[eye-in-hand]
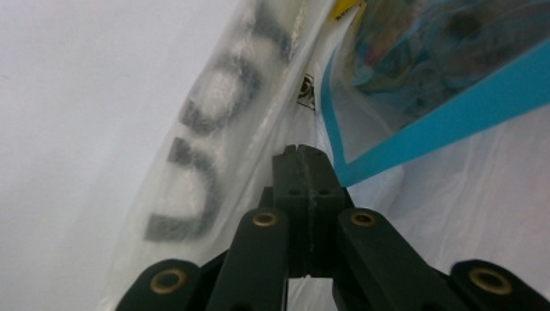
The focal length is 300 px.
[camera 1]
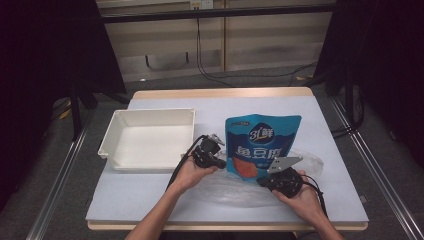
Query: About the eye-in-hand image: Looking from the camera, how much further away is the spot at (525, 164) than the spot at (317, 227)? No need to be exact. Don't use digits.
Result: seven centimetres
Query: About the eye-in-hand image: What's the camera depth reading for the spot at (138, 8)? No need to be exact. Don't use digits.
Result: thirteen centimetres
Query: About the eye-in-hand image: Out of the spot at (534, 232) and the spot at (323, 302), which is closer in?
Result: the spot at (323, 302)
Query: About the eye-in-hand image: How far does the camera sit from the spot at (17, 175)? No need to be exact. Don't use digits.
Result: eleven centimetres
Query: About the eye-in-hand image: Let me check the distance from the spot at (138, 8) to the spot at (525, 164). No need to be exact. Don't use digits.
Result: twenty centimetres
